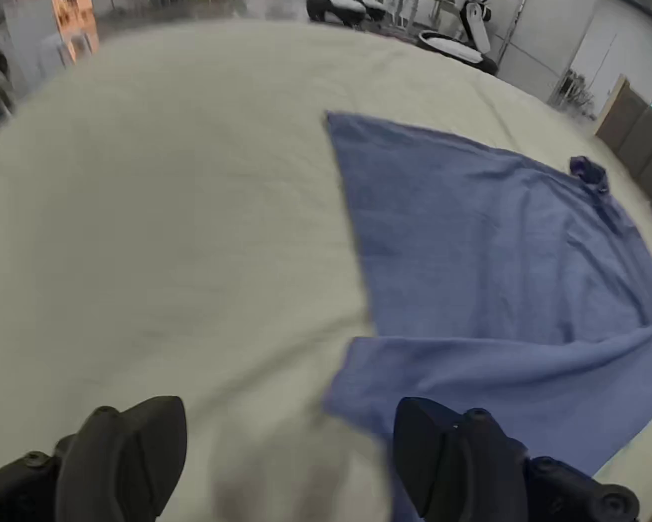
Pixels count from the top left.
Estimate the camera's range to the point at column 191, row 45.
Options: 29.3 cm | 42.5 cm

42.5 cm

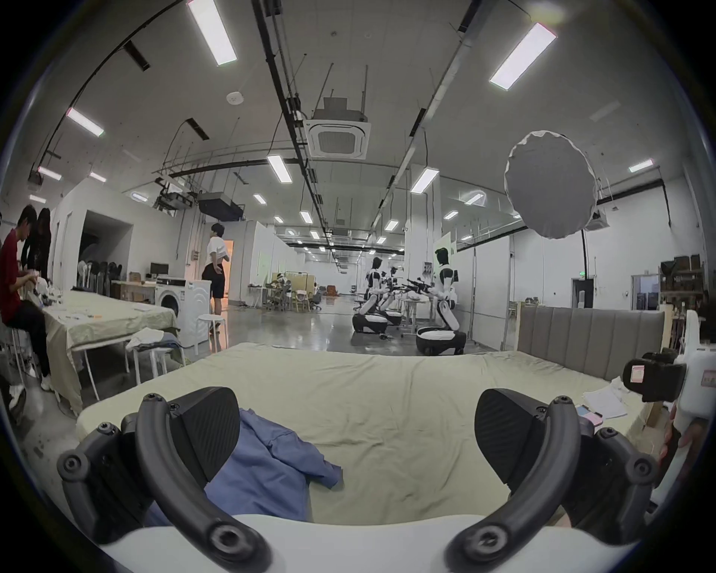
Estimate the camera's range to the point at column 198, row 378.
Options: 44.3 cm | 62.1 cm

62.1 cm

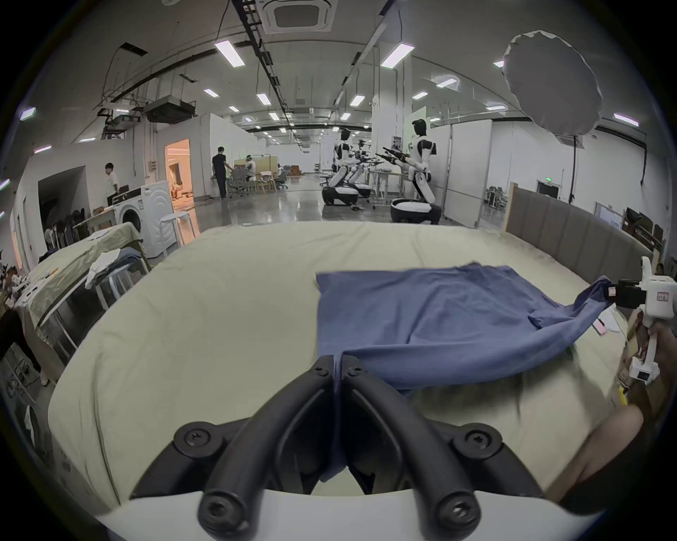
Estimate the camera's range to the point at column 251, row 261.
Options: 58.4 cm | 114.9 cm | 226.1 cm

58.4 cm

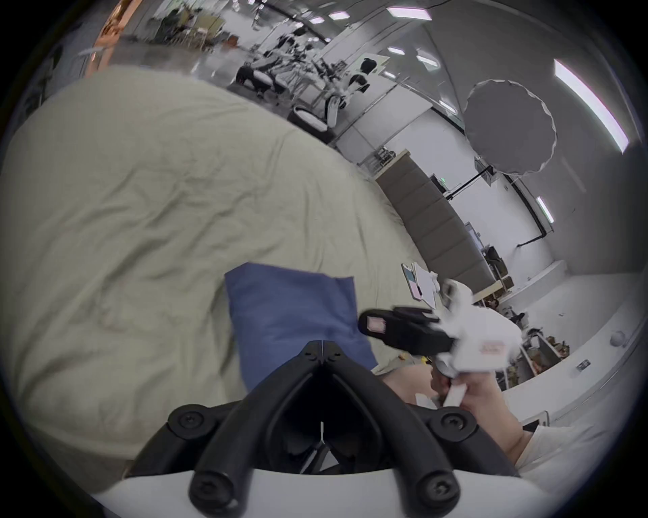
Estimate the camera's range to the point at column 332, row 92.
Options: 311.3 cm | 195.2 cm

195.2 cm

